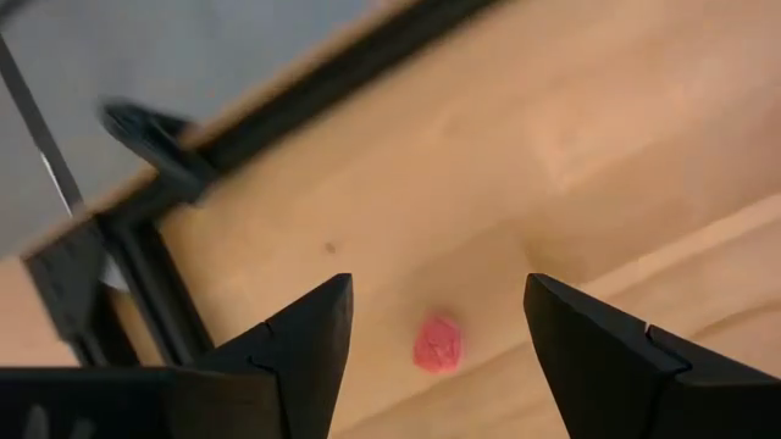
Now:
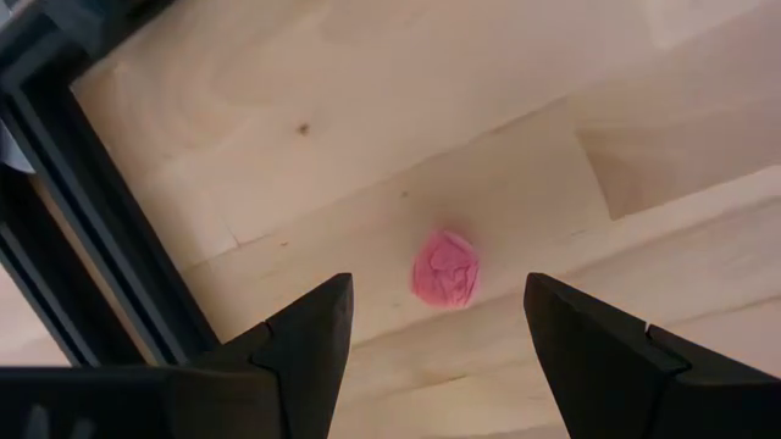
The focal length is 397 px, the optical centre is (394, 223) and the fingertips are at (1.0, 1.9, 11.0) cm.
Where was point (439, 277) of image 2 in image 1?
[434, 348]
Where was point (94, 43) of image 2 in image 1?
[188, 197]
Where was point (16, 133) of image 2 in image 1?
[120, 263]
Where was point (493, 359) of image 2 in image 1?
[484, 417]
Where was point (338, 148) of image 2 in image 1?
[356, 259]
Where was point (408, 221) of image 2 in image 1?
[408, 310]
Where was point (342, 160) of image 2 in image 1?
[359, 268]
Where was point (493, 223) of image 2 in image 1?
[470, 307]
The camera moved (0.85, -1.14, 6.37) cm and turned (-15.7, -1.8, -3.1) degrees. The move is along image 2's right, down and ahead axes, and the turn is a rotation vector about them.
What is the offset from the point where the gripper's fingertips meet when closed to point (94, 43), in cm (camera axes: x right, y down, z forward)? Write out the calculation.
Match in image 1: (188, 197)
Lens distortion: small
Corrected for the turn = (188, 197) rotated by (15.7, 1.8, 3.1) degrees = (196, 73)
Disparity in x = 196 - 94 = 102 px
Pixels from centre = 196 - 394 = -198 px
Depth = (focal length * move right - pixels from centre * move ahead) / disparity = (397 * 0.85 - (-198) * 6.37) / 102 = (337.45 - (-1261.26)) / 102 = 1598.71 / 102 = 15.7 cm
Right of the camera: about -12.0 cm
Down from the camera: about -7.2 cm
Offset = (right, down, depth) - fingertips = (-12.0, -7.2, 15.7) - (1.0, 1.9, 11.0) = (-13.0, -9.1, 4.7) cm
Would the fingertips close on that exact spot? no
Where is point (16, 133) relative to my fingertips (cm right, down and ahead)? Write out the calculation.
Match in image 1: (120, 263)
Lens distortion: small
Corrected for the turn = (120, 263) rotated by (15.7, 1.8, 3.1) degrees = (135, 139)
Disparity in x = 135 - 16 = 119 px
Pixels from centre = 135 - 394 = -259 px
Depth = (focal length * move right - pixels from centre * move ahead) / disparity = (397 * 0.85 - (-259) * 6.37) / 119 = (337.45 - (-1649.83)) / 119 = 1987.28 / 119 = 16.7 cm
Right of the camera: about -16.1 cm
Down from the camera: about -3.8 cm
Offset = (right, down, depth) - fingertips = (-16.1, -3.8, 16.7) - (1.0, 1.9, 11.0) = (-17.1, -5.7, 5.7) cm
Would the fingertips close on that exact spot? no
